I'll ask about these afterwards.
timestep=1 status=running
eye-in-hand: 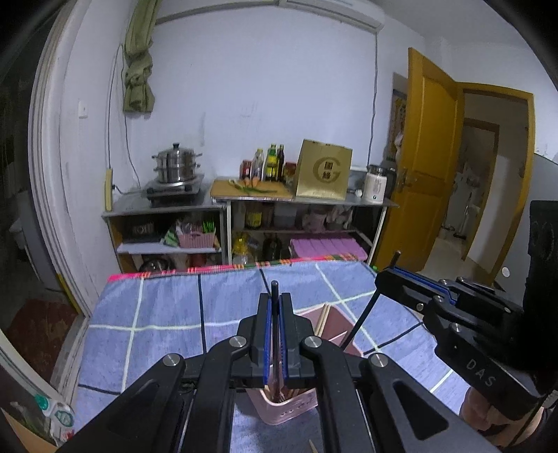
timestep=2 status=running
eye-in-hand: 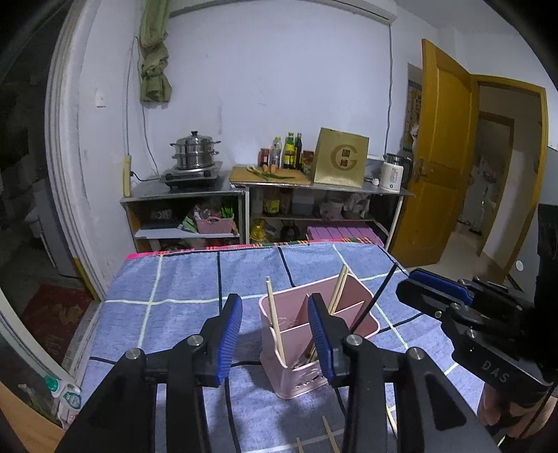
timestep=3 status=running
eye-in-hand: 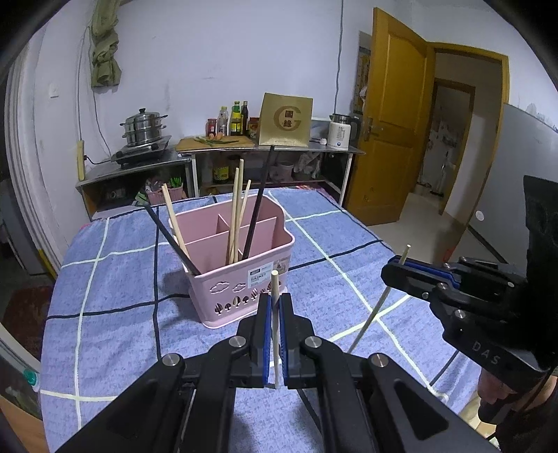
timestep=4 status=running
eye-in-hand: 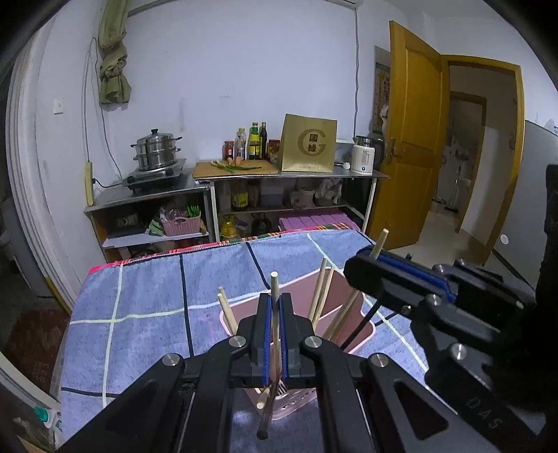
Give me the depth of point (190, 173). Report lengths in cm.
114

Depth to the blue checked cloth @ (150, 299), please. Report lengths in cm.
36

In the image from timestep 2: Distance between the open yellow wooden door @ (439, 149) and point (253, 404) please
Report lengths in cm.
179

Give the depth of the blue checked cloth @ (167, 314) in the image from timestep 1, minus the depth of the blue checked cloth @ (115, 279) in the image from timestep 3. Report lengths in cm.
8

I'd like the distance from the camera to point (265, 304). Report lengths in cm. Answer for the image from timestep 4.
11

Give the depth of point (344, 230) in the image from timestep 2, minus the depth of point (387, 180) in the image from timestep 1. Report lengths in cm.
32

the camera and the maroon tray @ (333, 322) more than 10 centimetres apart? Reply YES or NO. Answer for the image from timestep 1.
YES.

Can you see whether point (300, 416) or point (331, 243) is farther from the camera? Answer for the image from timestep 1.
point (331, 243)

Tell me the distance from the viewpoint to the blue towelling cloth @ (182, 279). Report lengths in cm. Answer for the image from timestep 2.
46

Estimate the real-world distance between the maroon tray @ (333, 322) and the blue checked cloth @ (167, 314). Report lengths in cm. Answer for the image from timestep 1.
34

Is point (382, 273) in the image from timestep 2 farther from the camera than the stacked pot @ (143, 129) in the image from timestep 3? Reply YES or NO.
NO.

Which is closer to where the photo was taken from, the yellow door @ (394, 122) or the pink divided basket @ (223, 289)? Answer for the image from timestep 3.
pink divided basket

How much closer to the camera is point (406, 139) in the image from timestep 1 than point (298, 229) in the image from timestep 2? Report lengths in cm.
52

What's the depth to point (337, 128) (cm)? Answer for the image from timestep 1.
140

